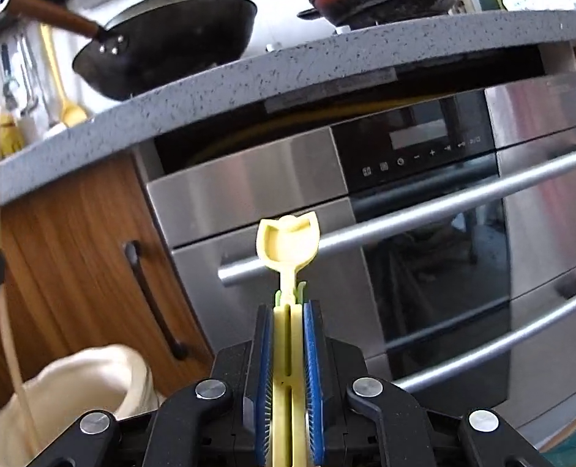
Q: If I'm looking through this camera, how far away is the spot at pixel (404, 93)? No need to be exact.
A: ~46 cm.
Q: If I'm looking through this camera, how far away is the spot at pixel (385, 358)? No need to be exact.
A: ~45 cm.
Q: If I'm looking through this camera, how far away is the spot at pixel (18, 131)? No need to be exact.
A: ~80 cm.
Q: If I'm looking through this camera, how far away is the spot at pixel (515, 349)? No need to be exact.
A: ~47 cm.
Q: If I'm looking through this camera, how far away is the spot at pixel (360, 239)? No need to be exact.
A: ~36 cm.
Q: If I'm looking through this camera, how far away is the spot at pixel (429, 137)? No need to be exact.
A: ~38 cm.
